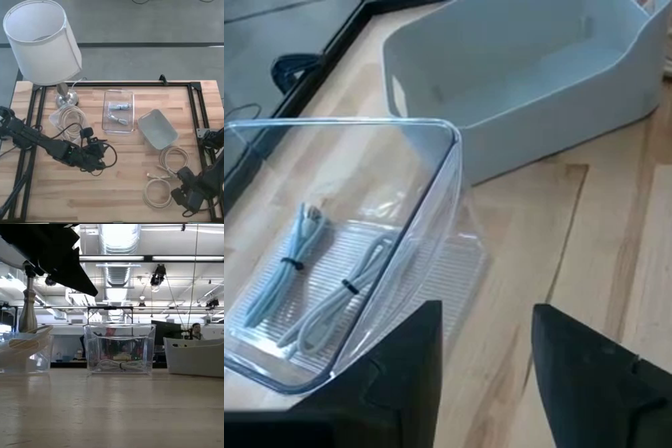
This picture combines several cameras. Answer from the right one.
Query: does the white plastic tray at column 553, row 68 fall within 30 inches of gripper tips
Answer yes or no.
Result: Yes
